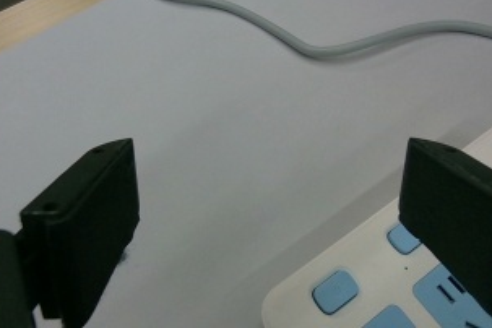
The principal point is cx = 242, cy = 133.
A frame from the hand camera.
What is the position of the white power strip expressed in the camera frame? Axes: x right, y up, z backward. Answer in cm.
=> (5.2, -6.3, -14.8)
